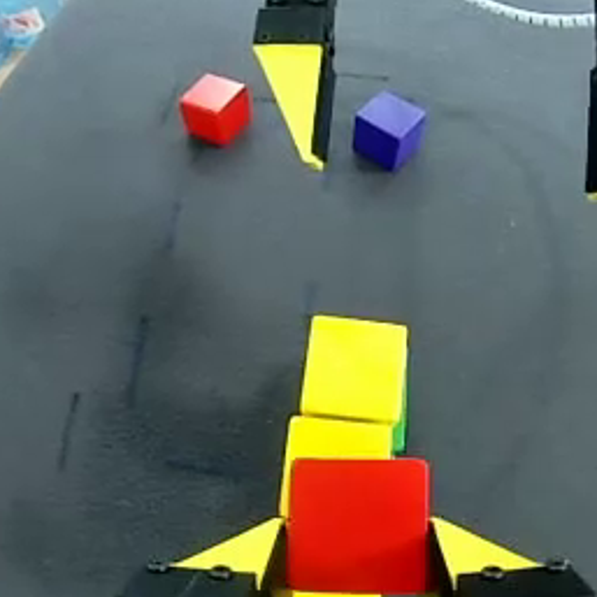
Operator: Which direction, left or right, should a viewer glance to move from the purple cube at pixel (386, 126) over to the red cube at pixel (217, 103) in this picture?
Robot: left
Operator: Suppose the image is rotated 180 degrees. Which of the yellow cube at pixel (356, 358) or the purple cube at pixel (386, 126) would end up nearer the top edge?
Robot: the yellow cube
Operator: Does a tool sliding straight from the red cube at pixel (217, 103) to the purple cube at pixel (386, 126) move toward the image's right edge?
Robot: yes
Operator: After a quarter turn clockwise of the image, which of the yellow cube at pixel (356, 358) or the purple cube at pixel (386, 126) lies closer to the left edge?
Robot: the yellow cube
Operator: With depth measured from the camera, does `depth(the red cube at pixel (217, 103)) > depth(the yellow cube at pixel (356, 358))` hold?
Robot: yes
